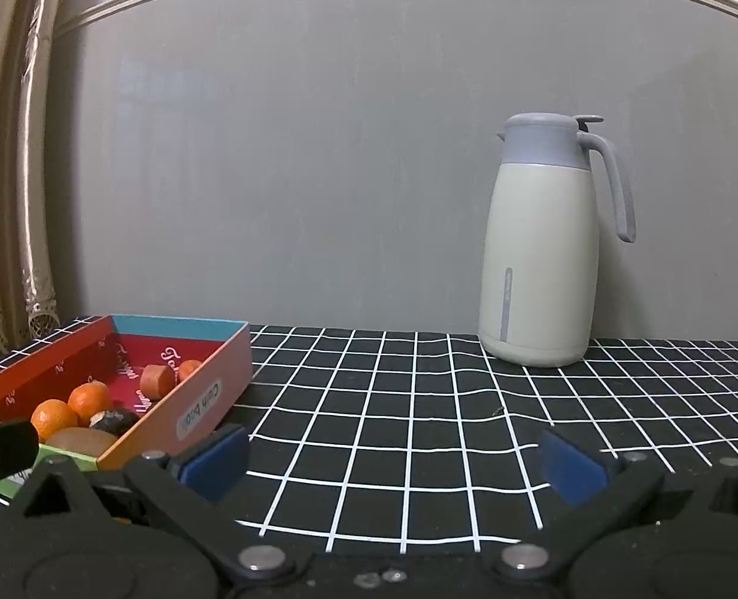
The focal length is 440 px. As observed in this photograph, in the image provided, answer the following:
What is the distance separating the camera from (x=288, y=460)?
0.283m

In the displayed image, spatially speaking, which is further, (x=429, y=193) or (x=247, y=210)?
(x=247, y=210)

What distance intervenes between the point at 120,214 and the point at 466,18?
58.3 cm

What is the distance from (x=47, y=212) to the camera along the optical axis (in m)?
0.643

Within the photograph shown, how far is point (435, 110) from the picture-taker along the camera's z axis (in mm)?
522

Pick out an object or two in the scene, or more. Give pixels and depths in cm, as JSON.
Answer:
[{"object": "white grid", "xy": [405, 397], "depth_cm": 37.7}]

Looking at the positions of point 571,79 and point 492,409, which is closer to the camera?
point 492,409

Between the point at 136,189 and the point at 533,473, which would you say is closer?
the point at 533,473

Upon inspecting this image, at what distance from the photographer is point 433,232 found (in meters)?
0.556

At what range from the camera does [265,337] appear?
1.735 feet

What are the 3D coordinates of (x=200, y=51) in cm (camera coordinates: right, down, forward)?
(-25.2, -36.8, 54.9)

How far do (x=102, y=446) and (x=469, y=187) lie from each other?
0.483m

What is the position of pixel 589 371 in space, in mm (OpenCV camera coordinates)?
(229, 74, 419)

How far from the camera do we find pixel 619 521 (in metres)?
0.059

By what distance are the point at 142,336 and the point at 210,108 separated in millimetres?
345

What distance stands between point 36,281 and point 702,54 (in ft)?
3.572

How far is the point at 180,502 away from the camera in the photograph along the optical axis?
0.220 ft

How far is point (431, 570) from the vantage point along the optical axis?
0.170ft
